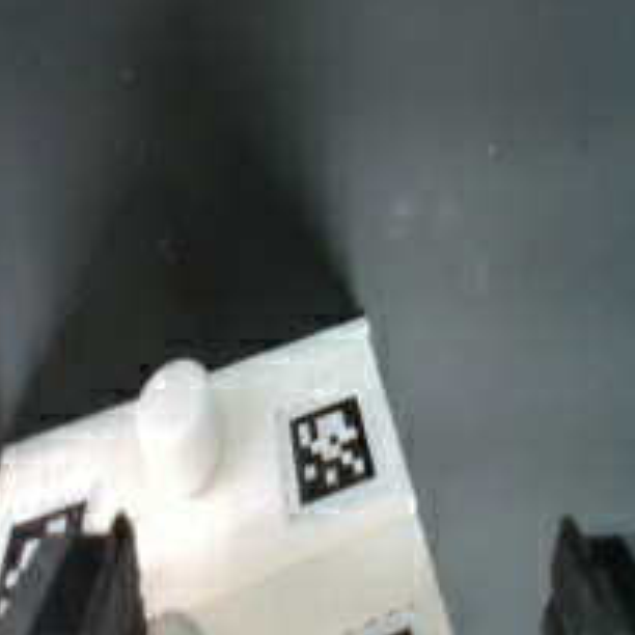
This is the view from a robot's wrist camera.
Q: What distance separates pixel <185, 172> from the camera, in mm? Roughly is fine. Answer in a sentence.
A: It's roughly 133 millimetres from the lens.
Q: I'd like to know which is nearer the camera: pixel <580, 446> or pixel <359, 10>. Answer in a sentence.
A: Pretty sure it's pixel <359, 10>.
Q: How far does the camera sit from pixel <269, 362>, in mm? Roughly is fine. Answer in a sentence.
A: The camera is 151 millimetres from pixel <269, 362>.
